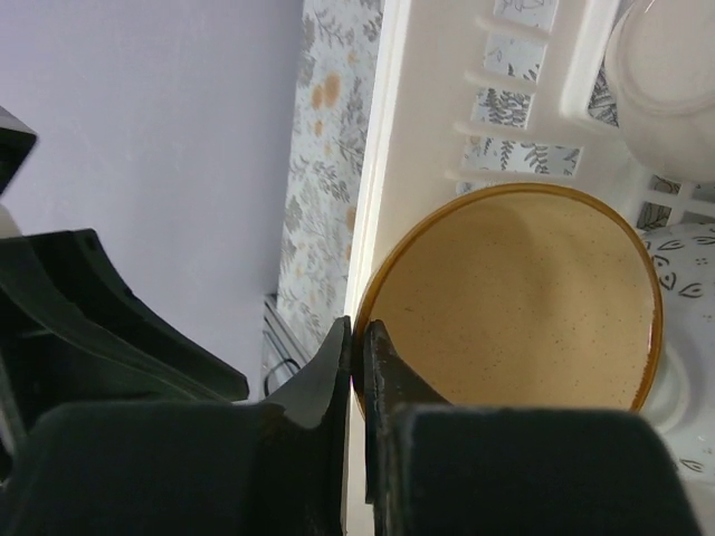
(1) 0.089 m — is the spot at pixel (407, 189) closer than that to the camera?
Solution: Nope
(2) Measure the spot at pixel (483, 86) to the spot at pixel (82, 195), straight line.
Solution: 0.586 m
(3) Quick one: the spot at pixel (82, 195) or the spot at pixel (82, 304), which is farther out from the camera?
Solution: The spot at pixel (82, 195)
